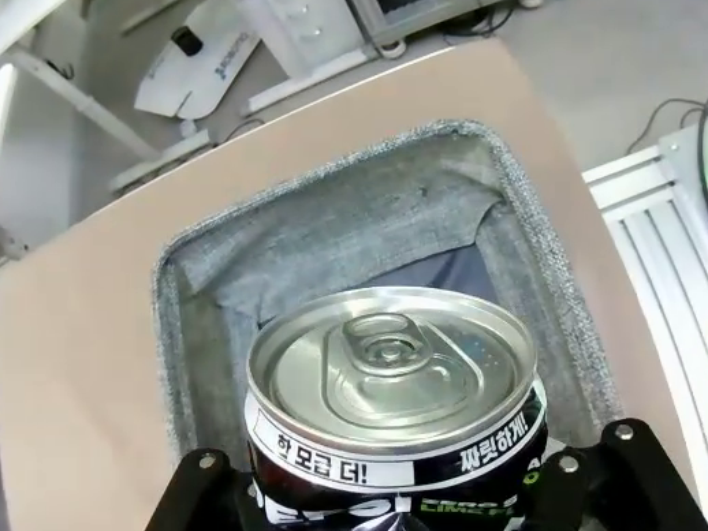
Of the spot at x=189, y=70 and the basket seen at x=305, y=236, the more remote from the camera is the spot at x=189, y=70.
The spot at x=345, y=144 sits 37.9 centimetres from the camera.
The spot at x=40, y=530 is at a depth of 35.0 centimetres.
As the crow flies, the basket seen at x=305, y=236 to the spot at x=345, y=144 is 9.5 centimetres.
